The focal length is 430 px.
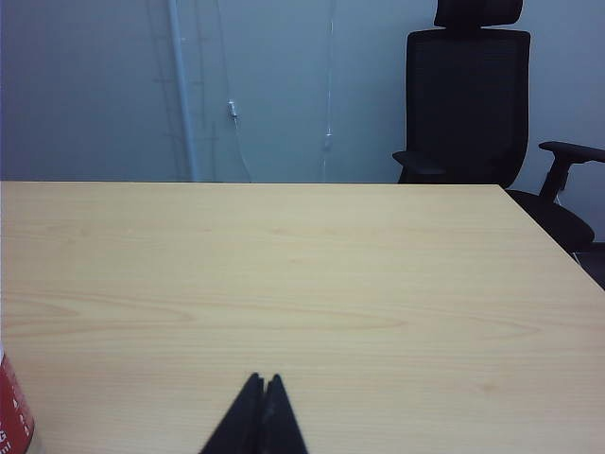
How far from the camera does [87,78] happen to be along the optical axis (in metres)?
1.788

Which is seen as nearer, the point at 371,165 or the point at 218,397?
the point at 218,397

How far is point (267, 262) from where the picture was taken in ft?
1.596

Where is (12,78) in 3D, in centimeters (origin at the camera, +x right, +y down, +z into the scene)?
(-123.9, -61.9, 180.4)

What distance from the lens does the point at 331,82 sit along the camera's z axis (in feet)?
5.703

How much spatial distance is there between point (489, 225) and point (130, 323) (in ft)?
1.456

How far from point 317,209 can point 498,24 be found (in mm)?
1071

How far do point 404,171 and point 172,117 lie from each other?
1028 millimetres

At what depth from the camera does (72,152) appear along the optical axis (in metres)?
1.923

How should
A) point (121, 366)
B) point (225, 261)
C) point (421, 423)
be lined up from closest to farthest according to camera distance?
point (421, 423) → point (121, 366) → point (225, 261)

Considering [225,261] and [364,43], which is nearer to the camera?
[225,261]

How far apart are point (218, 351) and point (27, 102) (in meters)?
1.967

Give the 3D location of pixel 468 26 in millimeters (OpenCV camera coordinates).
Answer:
(498, -619, 1341)

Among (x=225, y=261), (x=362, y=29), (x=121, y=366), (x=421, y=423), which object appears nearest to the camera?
(x=421, y=423)

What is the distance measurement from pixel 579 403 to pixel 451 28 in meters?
1.318

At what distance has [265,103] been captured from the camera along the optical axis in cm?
178.6

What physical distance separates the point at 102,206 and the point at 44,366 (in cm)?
34.7

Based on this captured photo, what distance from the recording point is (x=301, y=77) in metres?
1.737

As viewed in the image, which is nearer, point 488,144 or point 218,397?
point 218,397

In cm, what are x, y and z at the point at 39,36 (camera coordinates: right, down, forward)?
(-108.2, -76.2, 173.2)

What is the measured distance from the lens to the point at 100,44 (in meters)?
1.734

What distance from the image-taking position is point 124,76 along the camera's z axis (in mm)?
1779

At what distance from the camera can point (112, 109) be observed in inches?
72.30
